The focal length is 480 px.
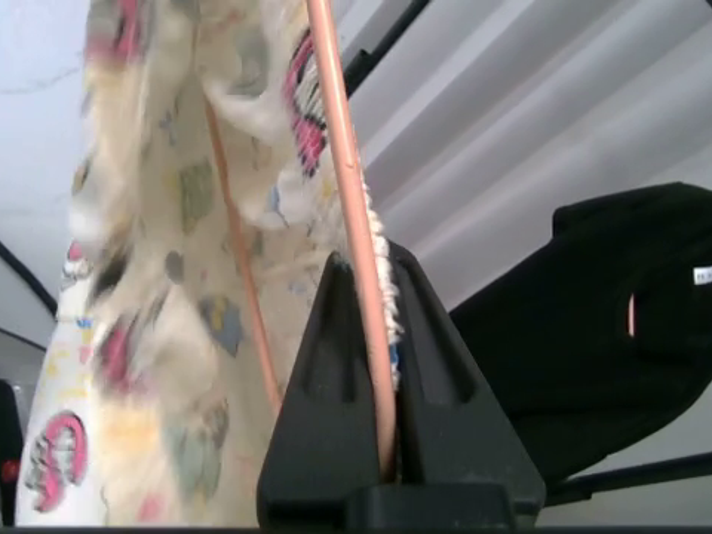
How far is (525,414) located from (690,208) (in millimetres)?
323

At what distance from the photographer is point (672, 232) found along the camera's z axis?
57.9 centimetres

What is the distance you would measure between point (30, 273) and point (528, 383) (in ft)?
3.29

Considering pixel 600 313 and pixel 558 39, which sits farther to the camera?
pixel 558 39

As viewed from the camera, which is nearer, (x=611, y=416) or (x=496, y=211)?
(x=611, y=416)

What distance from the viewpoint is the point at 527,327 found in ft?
2.07

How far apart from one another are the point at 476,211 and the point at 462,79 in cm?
33.8

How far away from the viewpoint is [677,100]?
2.846 feet

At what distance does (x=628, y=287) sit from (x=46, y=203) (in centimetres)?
117.3

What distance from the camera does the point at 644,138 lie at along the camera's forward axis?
908 millimetres

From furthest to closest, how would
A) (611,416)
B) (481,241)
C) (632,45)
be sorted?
(481,241) → (632,45) → (611,416)

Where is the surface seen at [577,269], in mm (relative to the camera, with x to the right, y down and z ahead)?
(292, 3, 646)

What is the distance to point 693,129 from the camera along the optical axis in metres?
0.85

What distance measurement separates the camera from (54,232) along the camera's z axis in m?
1.06

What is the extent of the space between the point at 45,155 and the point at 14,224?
22.1 centimetres

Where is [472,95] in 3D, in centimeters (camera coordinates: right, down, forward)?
(28.8, -42.9, 120.7)

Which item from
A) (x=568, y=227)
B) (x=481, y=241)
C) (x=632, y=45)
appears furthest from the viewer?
(x=481, y=241)

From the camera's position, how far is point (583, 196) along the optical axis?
38.81 inches

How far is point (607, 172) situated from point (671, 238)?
0.43 meters

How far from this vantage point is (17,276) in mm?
962

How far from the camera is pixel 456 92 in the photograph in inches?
48.66

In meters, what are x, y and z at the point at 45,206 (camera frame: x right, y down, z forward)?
(-0.731, -0.142, 1.069)
